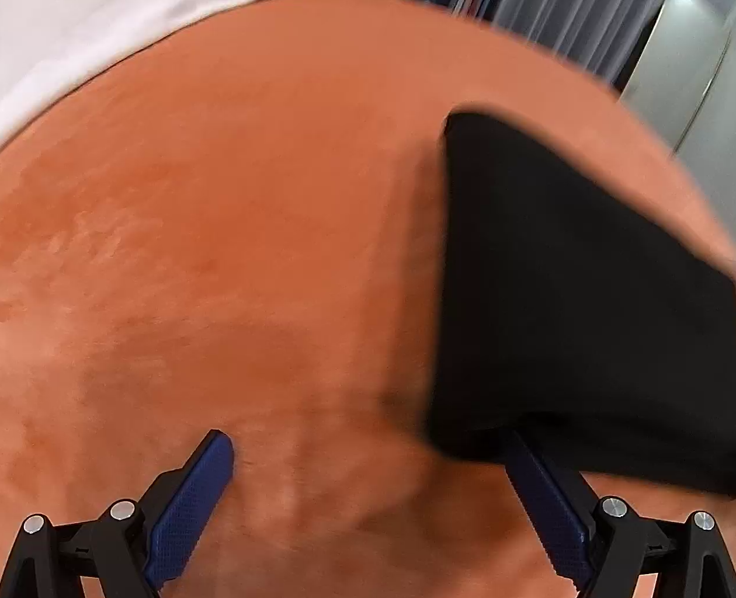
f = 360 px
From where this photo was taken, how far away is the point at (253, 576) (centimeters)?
around 9.7 centimeters
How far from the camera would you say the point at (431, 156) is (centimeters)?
around 28.3 centimeters
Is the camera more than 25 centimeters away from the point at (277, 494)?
no
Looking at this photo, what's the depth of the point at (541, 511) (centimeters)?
around 8.1 centimeters
